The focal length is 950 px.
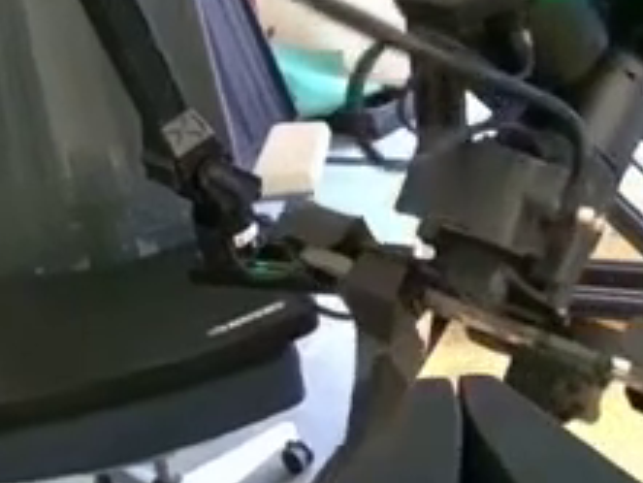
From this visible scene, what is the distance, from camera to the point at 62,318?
1503 mm

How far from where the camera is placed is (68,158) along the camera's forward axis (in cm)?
162.4

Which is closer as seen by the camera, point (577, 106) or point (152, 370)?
point (577, 106)

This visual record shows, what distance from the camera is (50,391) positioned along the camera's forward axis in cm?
132.1

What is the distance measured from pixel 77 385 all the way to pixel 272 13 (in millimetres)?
2755

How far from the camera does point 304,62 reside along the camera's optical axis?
3.834 metres

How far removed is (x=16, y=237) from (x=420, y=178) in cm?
141.3

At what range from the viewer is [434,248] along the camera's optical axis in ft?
1.182

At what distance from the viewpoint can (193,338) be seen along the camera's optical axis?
138.3cm

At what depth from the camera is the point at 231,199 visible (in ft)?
3.063

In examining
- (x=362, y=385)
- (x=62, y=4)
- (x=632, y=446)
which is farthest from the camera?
(x=62, y=4)

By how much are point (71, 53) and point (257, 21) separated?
2045mm

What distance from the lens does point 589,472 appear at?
0.076m

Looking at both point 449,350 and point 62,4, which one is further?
point 62,4

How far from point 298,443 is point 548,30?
165.7 centimetres

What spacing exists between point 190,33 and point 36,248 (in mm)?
458

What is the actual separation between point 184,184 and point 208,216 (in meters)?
0.040

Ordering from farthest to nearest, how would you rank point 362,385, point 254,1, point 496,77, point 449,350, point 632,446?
point 254,1
point 449,350
point 632,446
point 362,385
point 496,77

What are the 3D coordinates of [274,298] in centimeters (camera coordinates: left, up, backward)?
(6.8, -8.6, -143.7)

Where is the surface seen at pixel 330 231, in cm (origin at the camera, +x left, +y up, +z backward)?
(-0.4, 0.4, -39.1)

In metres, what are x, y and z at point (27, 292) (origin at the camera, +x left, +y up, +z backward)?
(0.487, -0.085, -1.601)

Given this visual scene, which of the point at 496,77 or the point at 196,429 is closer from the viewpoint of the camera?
the point at 496,77

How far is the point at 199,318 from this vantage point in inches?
56.37
